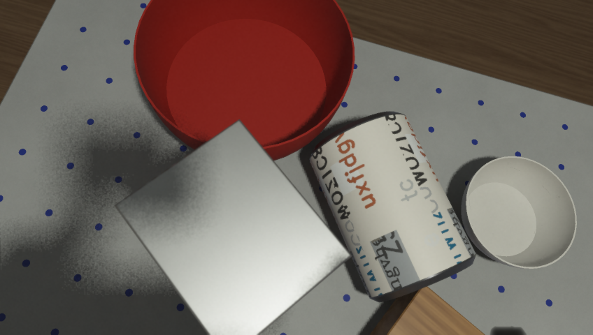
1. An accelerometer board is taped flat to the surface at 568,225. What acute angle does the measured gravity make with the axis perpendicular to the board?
about 80 degrees
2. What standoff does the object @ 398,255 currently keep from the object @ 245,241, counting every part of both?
about 1.3 inches
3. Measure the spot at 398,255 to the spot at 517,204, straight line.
about 5.5 inches
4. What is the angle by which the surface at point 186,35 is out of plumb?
about 22 degrees
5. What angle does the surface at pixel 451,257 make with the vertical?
about 77 degrees
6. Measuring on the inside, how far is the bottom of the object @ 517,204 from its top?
about 1.2 inches
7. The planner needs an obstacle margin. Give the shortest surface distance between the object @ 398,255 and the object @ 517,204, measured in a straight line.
about 0.4 inches
